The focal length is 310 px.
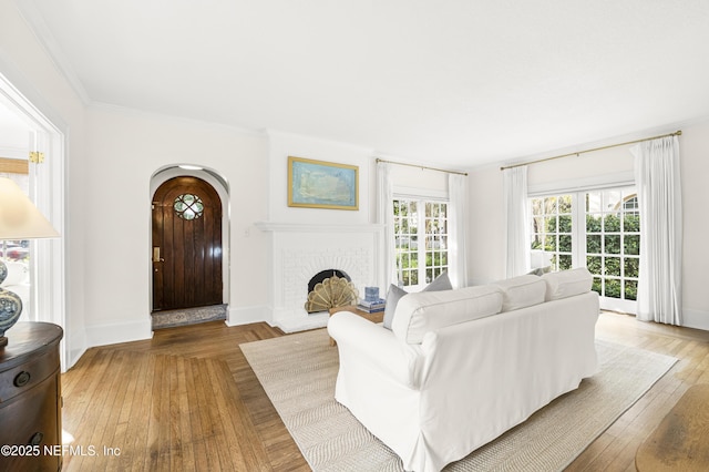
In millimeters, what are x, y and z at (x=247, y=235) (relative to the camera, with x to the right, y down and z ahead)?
(-1447, -7, 4262)

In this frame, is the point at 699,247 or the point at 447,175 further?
the point at 447,175

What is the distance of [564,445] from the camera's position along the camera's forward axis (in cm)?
178

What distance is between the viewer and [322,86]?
9.99 feet

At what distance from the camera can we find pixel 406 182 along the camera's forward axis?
5.86 metres

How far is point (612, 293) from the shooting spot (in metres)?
4.77

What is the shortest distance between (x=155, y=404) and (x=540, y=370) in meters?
2.64

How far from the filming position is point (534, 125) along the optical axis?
4070 millimetres

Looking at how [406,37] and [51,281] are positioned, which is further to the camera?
[51,281]

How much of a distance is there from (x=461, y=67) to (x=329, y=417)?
2.90m

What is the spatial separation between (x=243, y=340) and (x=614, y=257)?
17.5 ft

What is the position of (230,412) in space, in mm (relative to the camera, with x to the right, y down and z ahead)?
(-841, 1203, 2143)

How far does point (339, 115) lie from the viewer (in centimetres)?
377

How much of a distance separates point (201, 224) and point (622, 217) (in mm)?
6555

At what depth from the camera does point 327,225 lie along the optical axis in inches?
181

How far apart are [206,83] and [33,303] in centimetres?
235

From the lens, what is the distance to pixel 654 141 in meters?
4.16

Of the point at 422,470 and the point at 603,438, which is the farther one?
the point at 603,438

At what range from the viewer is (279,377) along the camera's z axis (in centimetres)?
265

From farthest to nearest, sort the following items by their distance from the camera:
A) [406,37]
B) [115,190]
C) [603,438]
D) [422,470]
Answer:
1. [115,190]
2. [406,37]
3. [603,438]
4. [422,470]

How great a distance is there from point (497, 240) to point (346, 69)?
4.64m

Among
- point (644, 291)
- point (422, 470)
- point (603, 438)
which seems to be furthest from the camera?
point (644, 291)

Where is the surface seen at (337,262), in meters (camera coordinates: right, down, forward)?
(-0.26, 0.39, 4.77)
